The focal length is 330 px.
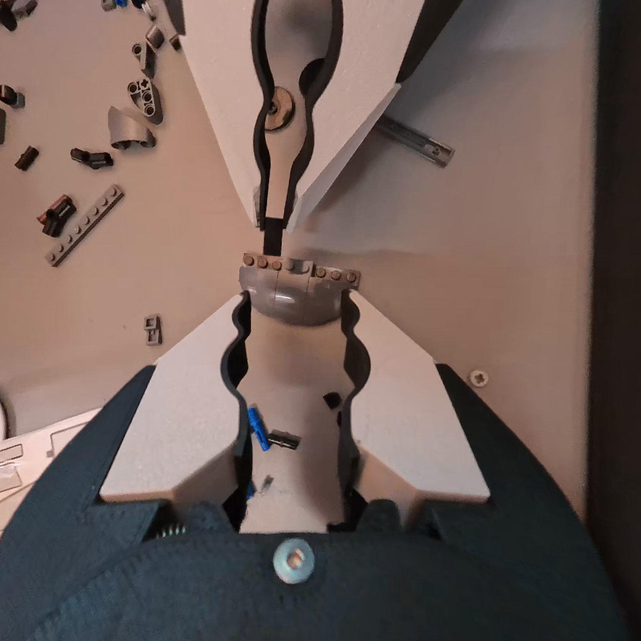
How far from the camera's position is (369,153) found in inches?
7.12

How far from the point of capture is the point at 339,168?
4.78 inches

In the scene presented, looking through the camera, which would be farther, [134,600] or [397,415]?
[397,415]

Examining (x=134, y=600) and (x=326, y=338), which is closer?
(x=134, y=600)

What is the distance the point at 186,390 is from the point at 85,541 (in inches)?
1.41

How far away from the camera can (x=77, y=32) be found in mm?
203

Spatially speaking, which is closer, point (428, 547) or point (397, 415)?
point (428, 547)

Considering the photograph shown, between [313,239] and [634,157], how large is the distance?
0.468ft

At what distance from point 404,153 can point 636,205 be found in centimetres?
10.1

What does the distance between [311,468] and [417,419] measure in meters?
0.117

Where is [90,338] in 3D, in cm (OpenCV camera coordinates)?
(-14.1, 1.1, 19.3)

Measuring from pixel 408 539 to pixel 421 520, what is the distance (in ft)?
0.040

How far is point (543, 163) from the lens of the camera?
17.2 cm

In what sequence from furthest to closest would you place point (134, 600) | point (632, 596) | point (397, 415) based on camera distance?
point (632, 596), point (397, 415), point (134, 600)

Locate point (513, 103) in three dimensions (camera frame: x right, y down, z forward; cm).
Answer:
(9.4, -10.6, 17.4)

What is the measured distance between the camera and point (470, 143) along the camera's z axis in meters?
0.176

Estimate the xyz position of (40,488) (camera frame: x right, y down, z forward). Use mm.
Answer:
(-53, 32, 58)

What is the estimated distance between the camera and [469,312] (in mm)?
172

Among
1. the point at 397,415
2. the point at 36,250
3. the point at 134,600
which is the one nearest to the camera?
the point at 134,600

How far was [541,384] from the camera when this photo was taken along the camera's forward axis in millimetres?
167

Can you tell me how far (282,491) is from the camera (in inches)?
6.98

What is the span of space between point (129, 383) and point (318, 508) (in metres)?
0.134

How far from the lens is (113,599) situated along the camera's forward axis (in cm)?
4.2
